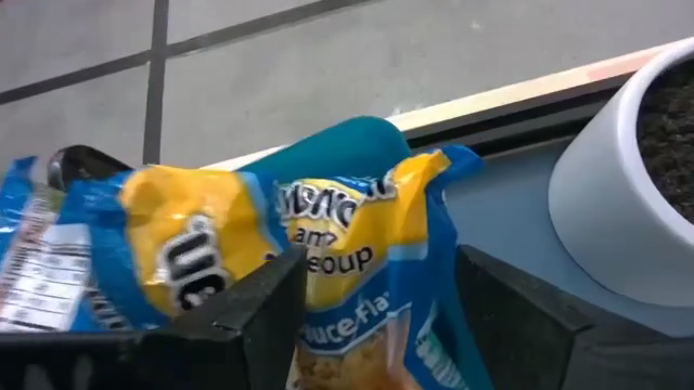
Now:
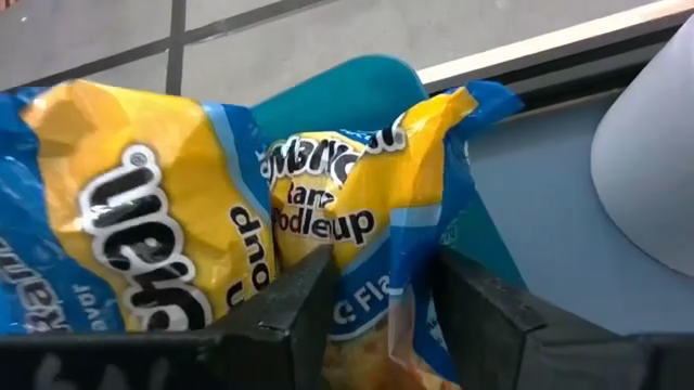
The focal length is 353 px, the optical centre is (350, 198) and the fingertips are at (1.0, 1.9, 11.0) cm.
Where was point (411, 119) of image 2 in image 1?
[399, 174]
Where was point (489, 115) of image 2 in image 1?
[460, 171]
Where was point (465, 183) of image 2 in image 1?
[445, 223]
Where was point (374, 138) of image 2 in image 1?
[369, 188]
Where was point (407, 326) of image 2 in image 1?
[400, 344]
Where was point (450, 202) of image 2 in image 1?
[434, 239]
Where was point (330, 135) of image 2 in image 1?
[329, 184]
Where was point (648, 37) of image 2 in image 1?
[583, 98]
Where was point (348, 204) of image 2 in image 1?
[353, 242]
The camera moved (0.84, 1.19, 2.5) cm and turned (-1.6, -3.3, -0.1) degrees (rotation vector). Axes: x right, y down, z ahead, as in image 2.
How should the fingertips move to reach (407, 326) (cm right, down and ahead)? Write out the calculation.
Match in image 1: (400, 344)
Lens distortion: small, but the parallax is too slight for a reliable depth
Depth by eye ≈ 9.6 cm
Right of the camera = (x - centre x) * depth / focal length = (407 - 350) * 9.6 / 353 = 1.6 cm
Down from the camera = (y - centre y) * depth / focal length = (326 - 198) * 9.6 / 353 = 3.5 cm
From the fingertips = (right, down, depth) - fingertips = (1.6, 3.5, 9.6) - (1.0, 1.9, 11.0) = (0.6, 1.6, -1.4) cm
If I closed now, would that point be between the fingertips? maybe
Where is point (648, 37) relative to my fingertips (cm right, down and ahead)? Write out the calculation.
Match in image 1: (583, 98)
Lens distortion: small
Without the rotation = (583, 98) rotated by (1.6, 3.3, 0.1) degrees = (616, 83)
Shift in y = 83 - 37 = 46 px
Pixels from centre = 83 - 198 = -115 px
Depth = (focal length * move down - pixels from centre * move ahead) / shift = (353 * 1.19 - (-115) * 2.5) / 46 = (420.07 - (-287.5)) / 46 = 707.57 / 46 = 15.4 cm
Right of the camera ≈ 13.2 cm
Down from the camera ≈ -7.1 cm
From the fingertips = (right, down, depth) - fingertips = (13.2, -7.1, 15.4) - (1.0, 1.9, 11.0) = (12.2, -9.0, 4.4) cm
If I closed now, would that point be between the fingertips? no
